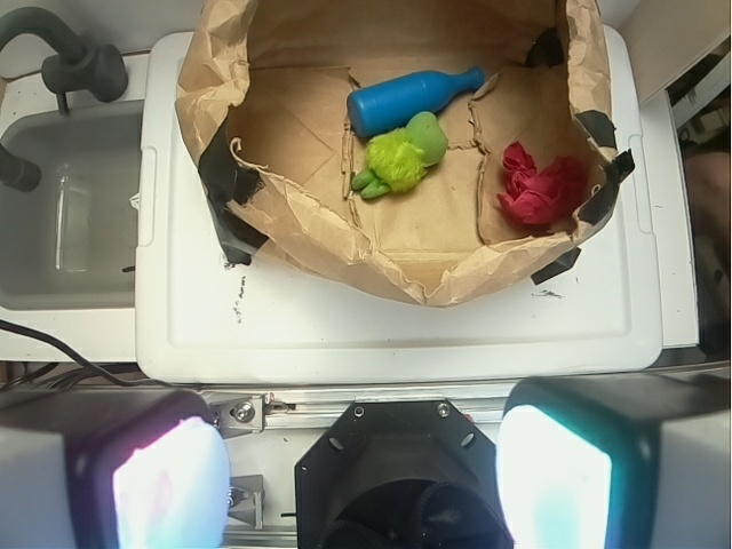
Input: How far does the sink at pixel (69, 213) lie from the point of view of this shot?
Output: 34.5 centimeters.
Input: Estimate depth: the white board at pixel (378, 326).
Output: 29.0 centimeters.
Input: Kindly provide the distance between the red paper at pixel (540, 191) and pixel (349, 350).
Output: 17.8 centimeters.
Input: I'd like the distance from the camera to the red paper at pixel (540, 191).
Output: 25.4 centimeters.
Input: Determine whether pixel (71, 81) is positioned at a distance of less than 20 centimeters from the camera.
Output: No.
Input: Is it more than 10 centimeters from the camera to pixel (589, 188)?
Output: Yes.
